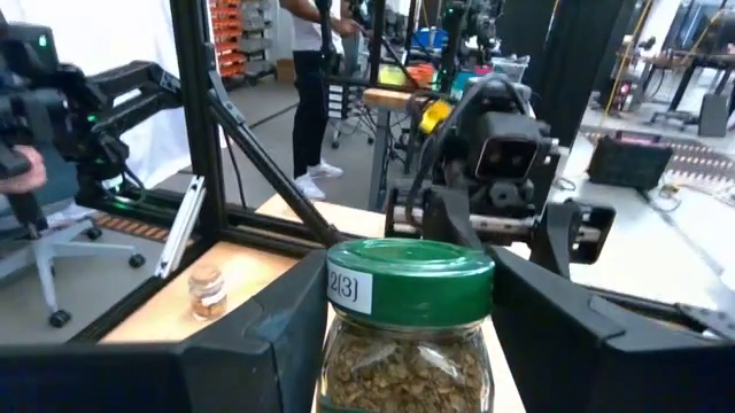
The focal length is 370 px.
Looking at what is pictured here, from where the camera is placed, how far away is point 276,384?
6.1 centimetres

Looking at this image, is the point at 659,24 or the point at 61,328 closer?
the point at 61,328

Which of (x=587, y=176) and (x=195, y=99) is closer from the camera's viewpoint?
(x=195, y=99)

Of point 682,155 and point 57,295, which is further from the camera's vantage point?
point 682,155

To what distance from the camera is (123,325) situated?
437 mm

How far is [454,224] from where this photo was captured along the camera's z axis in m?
0.28

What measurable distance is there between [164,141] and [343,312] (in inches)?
118.77

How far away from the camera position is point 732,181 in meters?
3.35

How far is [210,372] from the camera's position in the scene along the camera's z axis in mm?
40

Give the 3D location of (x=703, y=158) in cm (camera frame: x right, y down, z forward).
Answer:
(313.0, -44.4, 342.4)

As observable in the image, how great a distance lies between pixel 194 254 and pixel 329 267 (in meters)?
0.53

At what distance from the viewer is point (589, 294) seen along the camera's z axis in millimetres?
76

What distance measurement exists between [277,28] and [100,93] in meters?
4.75

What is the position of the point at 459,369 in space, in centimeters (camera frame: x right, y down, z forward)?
(2.1, 3.7, 8.4)

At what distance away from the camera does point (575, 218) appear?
297mm

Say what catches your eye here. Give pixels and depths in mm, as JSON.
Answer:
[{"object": "green-lidded spice jar", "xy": [404, 332], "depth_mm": 83}]

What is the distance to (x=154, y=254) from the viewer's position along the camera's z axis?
1.90 m

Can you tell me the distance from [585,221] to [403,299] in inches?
11.39
